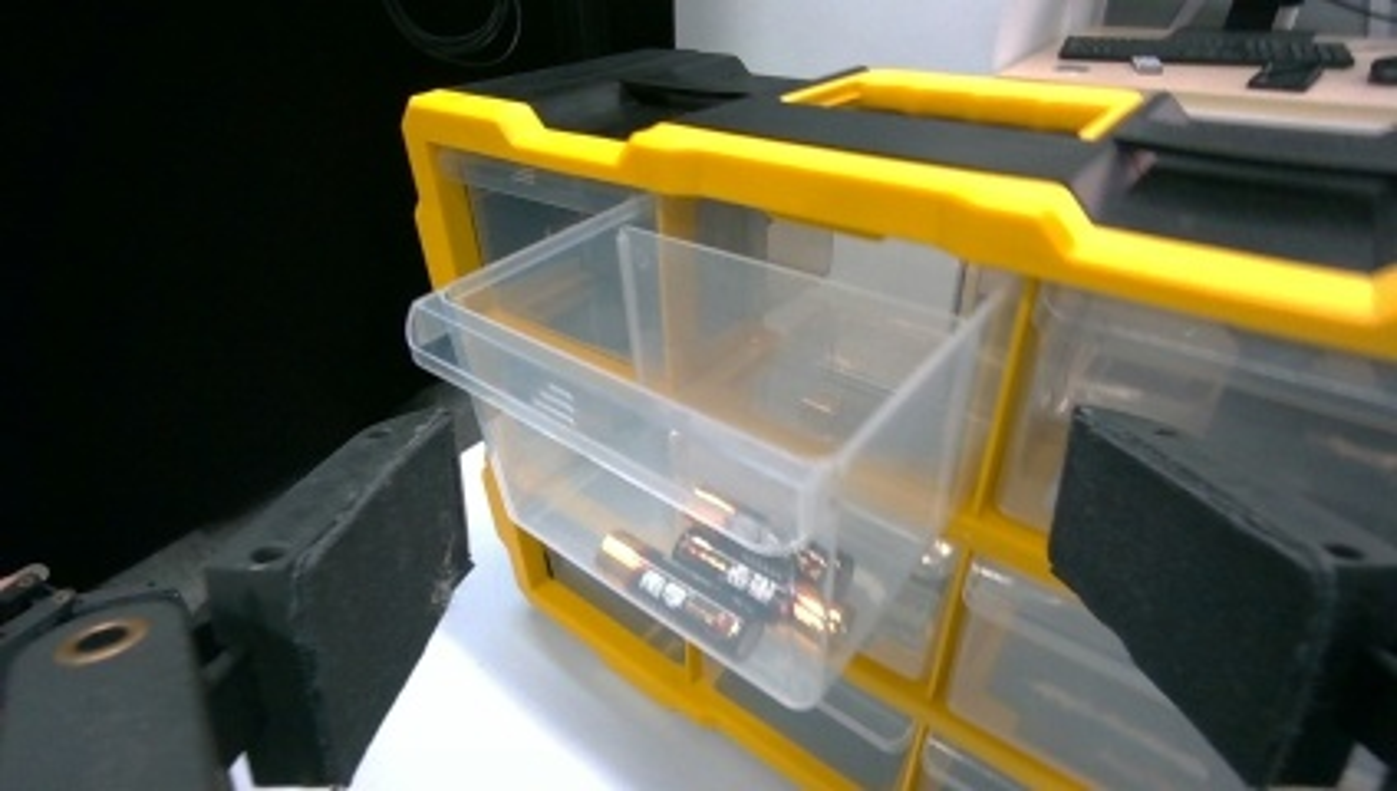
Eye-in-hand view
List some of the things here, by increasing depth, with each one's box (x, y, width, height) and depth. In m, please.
- clear plastic drawer: [409, 198, 606, 511]; 0.122 m
- clear plastic drawer: [998, 290, 399, 244]; 0.151 m
- battery: [672, 527, 122, 96]; 0.159 m
- battery: [596, 531, 168, 128]; 0.177 m
- yellow black storage organizer: [405, 53, 992, 735]; 0.215 m
- clear plastic drawer: [949, 564, 293, 227]; 0.233 m
- clear plastic drawer: [863, 541, 99, 138]; 0.269 m
- clear plastic drawer: [718, 672, 198, 119]; 0.322 m
- black keyboard: [1058, 33, 296, 36]; 1.291 m

